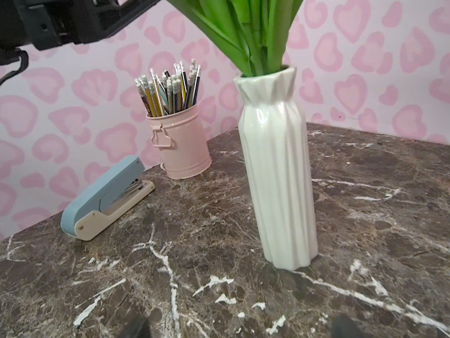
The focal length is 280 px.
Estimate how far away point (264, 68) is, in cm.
21.9
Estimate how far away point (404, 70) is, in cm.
48.0
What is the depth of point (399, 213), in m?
0.329
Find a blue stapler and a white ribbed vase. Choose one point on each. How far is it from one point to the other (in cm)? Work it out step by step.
Blue stapler: at (118, 190), depth ≈ 45.0 cm
White ribbed vase: at (272, 127), depth ≈ 23.0 cm
Offset across the image ≈ 22.7 cm
Depth offset = 45.0 - 23.0 = 22.0 cm
Straight-line distance = √(offset across the image² + depth offset²) = √(22.7² + 22.0²) = 31.6 cm
